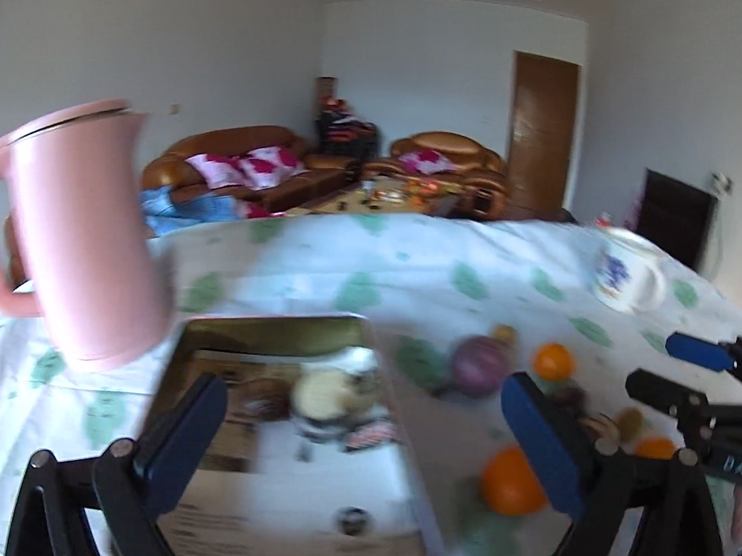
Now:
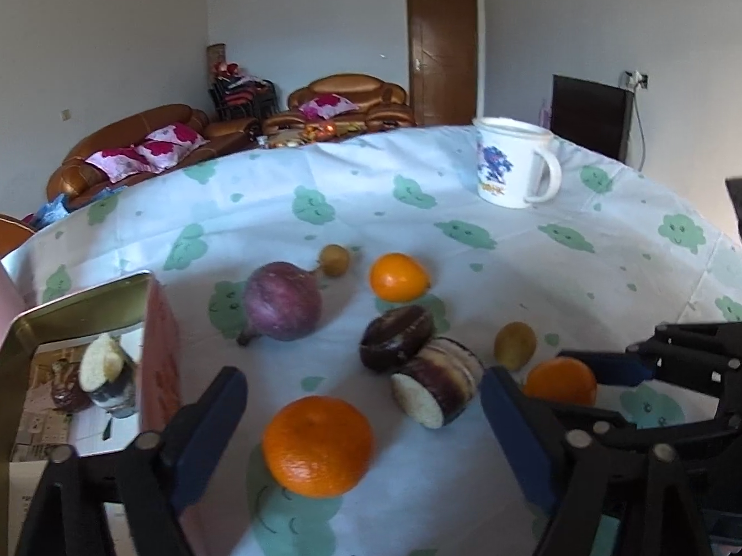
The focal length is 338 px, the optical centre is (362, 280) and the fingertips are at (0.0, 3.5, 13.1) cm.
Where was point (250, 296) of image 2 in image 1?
[459, 359]
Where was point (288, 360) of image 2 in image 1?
[474, 413]
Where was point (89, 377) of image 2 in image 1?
[312, 404]
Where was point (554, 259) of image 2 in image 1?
[651, 362]
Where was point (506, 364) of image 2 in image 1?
[623, 437]
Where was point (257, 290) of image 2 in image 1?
[468, 355]
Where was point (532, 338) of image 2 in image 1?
[639, 419]
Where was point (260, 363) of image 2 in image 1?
[453, 413]
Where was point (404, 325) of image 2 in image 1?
[574, 403]
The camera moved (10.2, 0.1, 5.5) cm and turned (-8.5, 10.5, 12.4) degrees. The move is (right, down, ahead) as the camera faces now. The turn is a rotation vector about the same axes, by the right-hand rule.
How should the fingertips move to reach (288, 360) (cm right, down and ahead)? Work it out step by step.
Match in image 1: (474, 413)
Lens distortion: too large to triangulate
Estimated depth ~ 19.8 cm
Right of the camera ~ -4.5 cm
Down from the camera ~ 4.8 cm
Offset = (right, down, depth) - fingertips = (-4.5, 4.8, 19.8) - (0.0, 3.5, 13.1) = (-4.5, 1.3, 6.7) cm
Would closing now pinch that exact spot? no
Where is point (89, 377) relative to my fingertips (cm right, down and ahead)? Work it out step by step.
Match in image 1: (312, 404)
Lens distortion: too large to triangulate
Estimated depth ~ 13.5 cm
Right of the camera ~ -15.1 cm
Down from the camera ~ 5.3 cm
Offset = (right, down, depth) - fingertips = (-15.1, 5.3, 13.5) - (0.0, 3.5, 13.1) = (-15.1, 1.8, 0.4) cm
Would closing now pinch that exact spot? no
